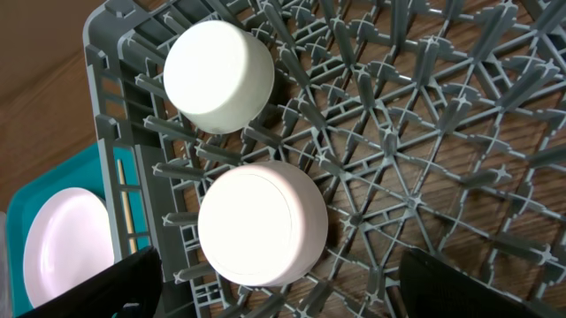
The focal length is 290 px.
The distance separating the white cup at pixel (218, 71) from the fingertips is 214 mm.
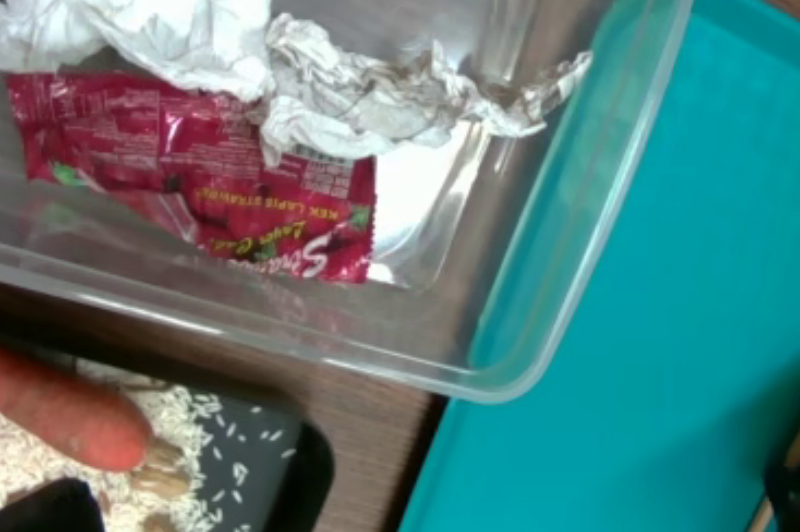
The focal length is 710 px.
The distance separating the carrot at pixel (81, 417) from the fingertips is 221 mm.
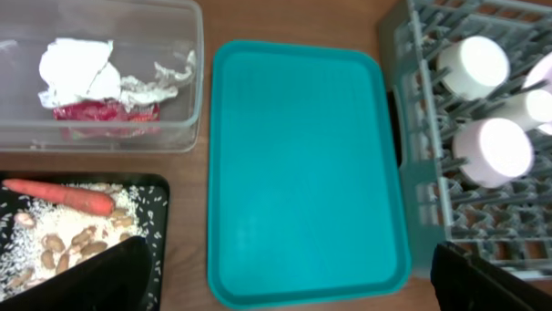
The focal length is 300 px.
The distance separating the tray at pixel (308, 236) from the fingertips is 363 mm.
